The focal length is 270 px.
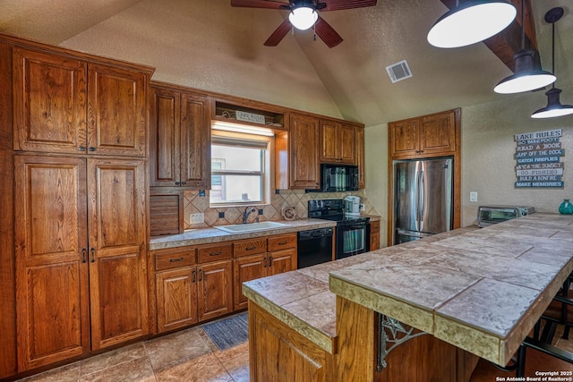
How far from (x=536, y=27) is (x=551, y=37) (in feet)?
0.59

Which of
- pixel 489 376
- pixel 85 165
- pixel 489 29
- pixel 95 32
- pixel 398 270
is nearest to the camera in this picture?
pixel 398 270

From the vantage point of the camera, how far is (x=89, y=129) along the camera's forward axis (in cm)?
211

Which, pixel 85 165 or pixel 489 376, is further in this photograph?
pixel 85 165

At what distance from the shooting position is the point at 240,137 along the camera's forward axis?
3.57m

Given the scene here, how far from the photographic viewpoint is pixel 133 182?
2.30m

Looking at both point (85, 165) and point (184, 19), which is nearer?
point (85, 165)

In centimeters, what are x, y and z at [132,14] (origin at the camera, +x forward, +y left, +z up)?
(276, 156, 179)

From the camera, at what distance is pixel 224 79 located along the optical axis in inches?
132

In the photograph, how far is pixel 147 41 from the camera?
9.37 feet

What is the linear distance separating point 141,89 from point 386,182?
359cm

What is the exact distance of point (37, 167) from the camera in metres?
1.96

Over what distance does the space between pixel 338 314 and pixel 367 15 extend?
3.27 metres

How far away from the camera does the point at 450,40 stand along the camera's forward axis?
127cm

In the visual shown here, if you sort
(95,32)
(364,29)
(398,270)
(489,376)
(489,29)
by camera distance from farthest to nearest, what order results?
(364,29)
(95,32)
(489,376)
(489,29)
(398,270)

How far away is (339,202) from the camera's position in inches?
179

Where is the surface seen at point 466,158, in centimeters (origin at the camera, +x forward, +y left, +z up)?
(348, -231, 41)

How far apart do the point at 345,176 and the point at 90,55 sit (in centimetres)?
339

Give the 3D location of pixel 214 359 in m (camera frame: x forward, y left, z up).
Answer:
(2.19, 0.58, -1.36)

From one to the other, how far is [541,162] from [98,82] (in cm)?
433

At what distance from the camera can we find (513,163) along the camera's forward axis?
313 centimetres

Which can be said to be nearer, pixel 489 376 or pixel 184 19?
pixel 489 376

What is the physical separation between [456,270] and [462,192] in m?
3.27
